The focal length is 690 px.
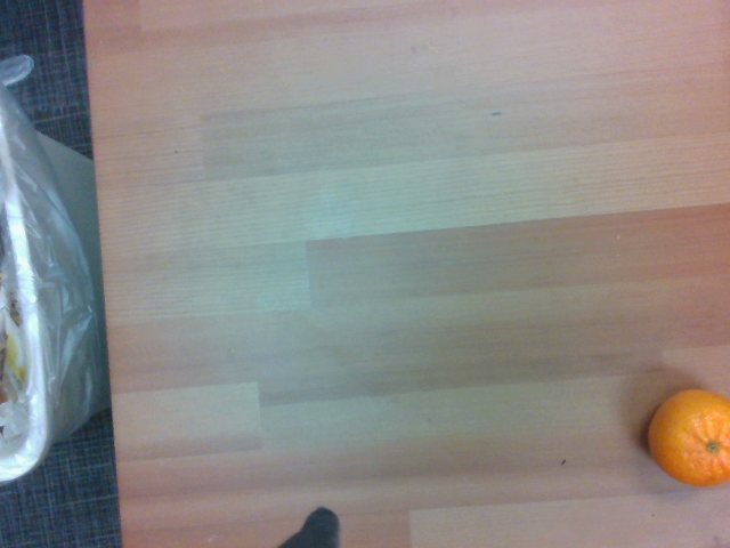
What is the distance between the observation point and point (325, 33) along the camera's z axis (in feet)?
1.496

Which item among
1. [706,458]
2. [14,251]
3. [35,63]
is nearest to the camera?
[706,458]

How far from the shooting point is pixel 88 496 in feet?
3.838

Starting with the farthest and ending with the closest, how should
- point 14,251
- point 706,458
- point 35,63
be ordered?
point 35,63 → point 14,251 → point 706,458

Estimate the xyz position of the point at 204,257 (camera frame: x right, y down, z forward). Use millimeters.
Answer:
(-105, -7, 451)

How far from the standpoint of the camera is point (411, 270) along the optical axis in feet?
1.462

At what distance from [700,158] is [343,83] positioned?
0.232 meters

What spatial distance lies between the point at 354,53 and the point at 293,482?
280 millimetres

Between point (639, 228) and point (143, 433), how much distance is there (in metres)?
0.341

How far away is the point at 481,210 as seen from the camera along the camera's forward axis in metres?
0.446

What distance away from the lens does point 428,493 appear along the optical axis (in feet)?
1.438

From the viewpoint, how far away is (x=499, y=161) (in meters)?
0.447

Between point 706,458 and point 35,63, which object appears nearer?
point 706,458

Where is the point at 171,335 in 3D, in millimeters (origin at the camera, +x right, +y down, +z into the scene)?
(-126, 44, 449)

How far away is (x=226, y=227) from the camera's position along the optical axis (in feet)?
1.481

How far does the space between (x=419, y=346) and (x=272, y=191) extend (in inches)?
5.47

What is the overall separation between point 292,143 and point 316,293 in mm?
100

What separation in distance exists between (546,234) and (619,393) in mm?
110

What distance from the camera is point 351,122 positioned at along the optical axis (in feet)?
1.482

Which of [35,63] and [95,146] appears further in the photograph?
[35,63]

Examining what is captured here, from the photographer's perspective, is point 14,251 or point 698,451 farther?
point 14,251

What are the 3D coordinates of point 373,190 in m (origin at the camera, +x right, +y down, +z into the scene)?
(0.005, -0.050, 0.449)

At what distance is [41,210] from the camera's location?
1.957 ft
